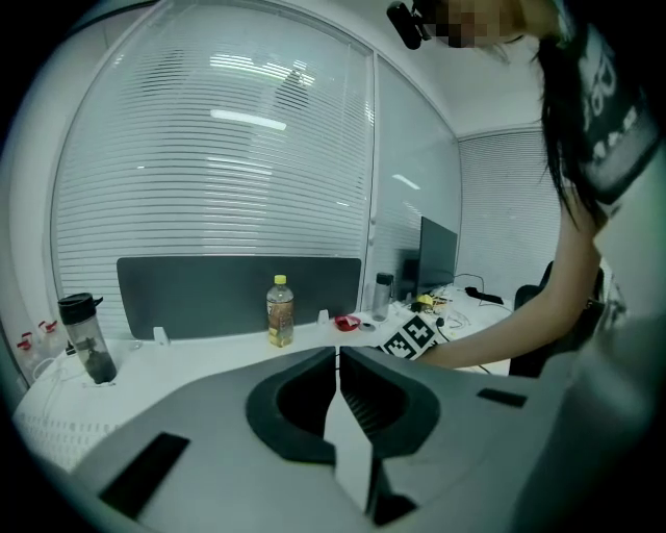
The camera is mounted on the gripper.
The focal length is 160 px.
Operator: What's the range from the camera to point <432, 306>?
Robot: 73.9 cm
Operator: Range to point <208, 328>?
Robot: 37.0 cm
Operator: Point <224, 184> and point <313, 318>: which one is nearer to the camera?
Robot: point <224, 184>
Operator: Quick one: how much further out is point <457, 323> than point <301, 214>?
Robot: 9.4 cm
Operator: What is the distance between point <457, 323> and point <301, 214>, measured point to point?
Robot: 83.1 cm
